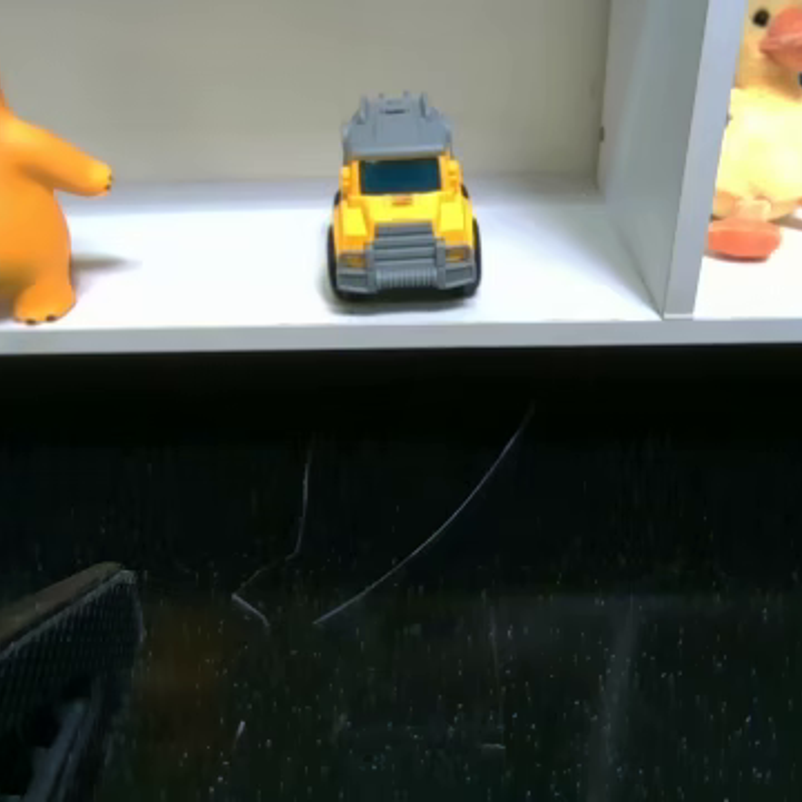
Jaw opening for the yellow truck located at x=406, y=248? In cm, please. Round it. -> Just about 5 cm.
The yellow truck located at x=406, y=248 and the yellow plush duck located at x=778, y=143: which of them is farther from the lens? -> The yellow plush duck, I'd say.
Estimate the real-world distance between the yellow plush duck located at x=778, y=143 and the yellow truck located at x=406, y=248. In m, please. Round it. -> The distance is about 0.19 m.
